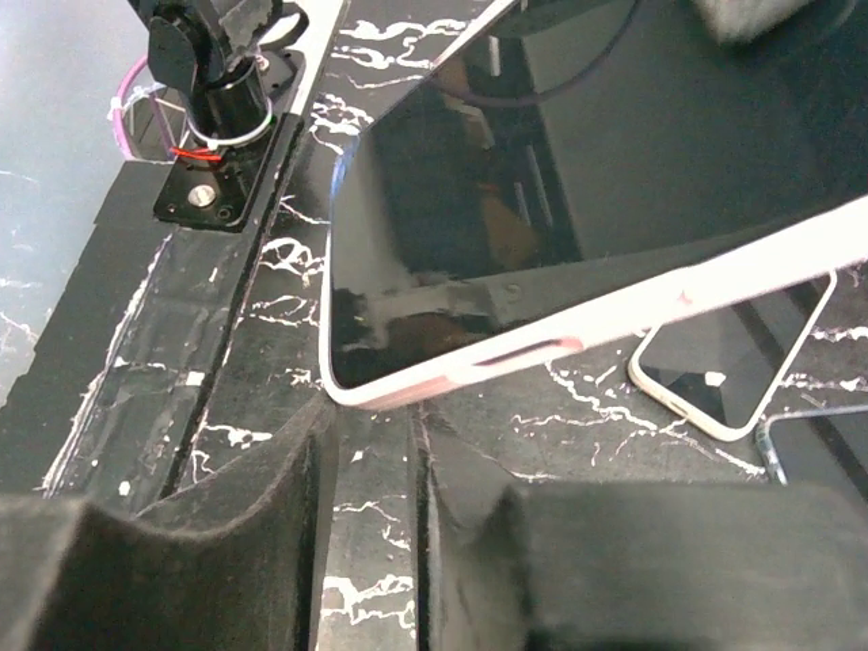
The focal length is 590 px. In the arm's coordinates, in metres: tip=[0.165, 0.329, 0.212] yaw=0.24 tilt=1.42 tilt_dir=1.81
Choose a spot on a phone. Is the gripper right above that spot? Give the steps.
Phone: pixel (585, 205)
Spot straight below the gripper: (370, 401)
Offset right in the picture ≈ 0.037 m
Offset up in the picture ≈ -0.001 m
Picture right, in the arm's axes = (cos(yaw), sin(yaw)) = (cos(0.24), sin(0.24)) = (0.971, 0.238)
Picture up, in the arm's axes = (-sin(yaw), cos(yaw)) = (-0.238, 0.971)
Move = offset right · picture right + offset up · picture up = 0.037 · (0.971, 0.238) + (-0.001) · (-0.238, 0.971) = (0.036, 0.008) m
Goal = tip + move = (0.165, 0.329) + (0.036, 0.008) = (0.201, 0.337) m
Length of the move = √(0.036² + 0.008²) = 0.037 m
Lined up (within 0.02 m)? 0.037 ≥ 0.02, so no
